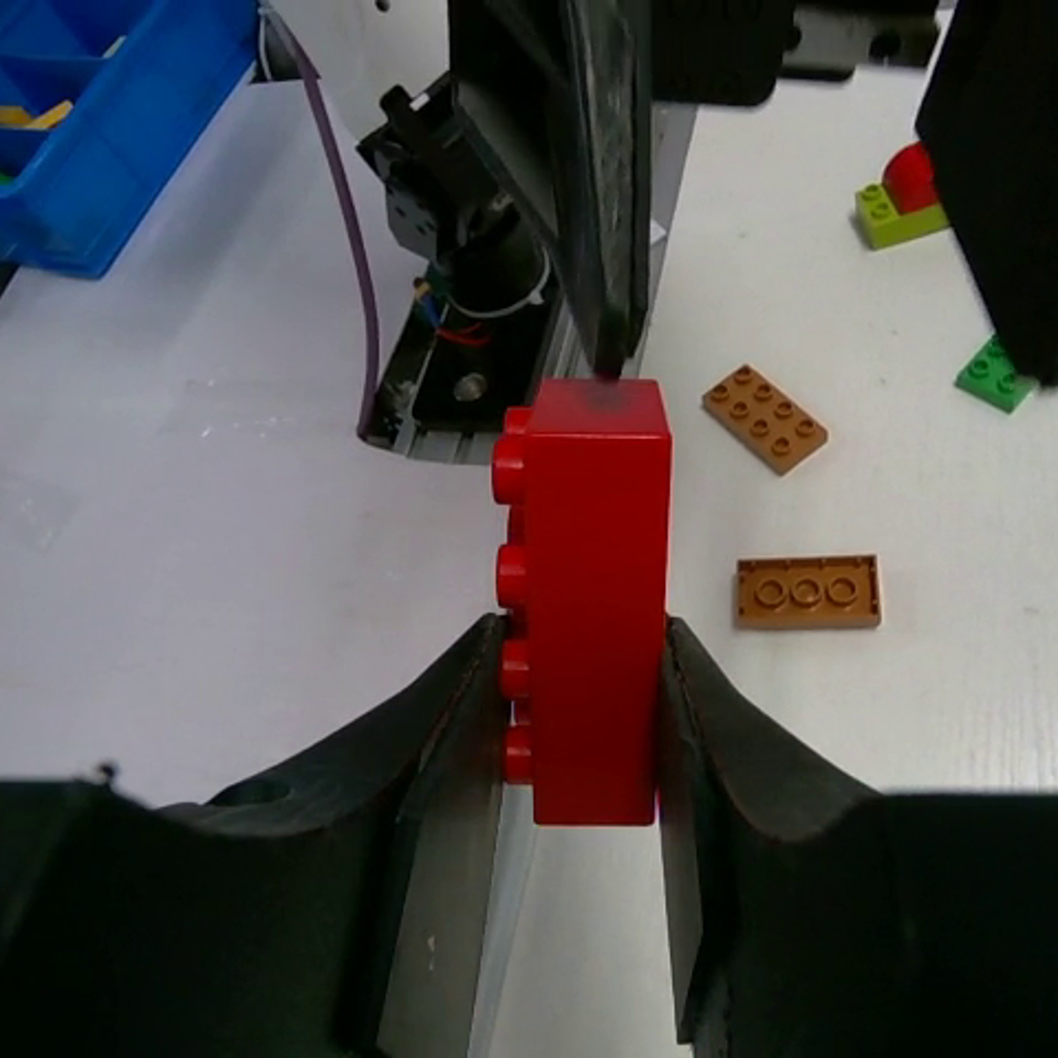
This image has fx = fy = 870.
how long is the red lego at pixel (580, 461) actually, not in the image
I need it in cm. approximately 6.8 cm
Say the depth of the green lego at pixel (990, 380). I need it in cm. approximately 43.0 cm
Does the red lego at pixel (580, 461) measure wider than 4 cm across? no
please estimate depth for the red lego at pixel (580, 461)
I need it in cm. approximately 11.3 cm
